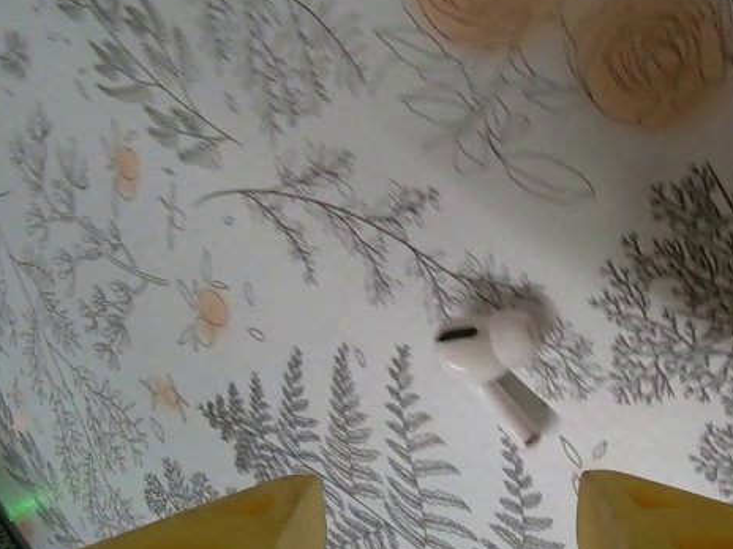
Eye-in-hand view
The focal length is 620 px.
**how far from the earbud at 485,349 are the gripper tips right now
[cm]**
Close to 4.3 cm.

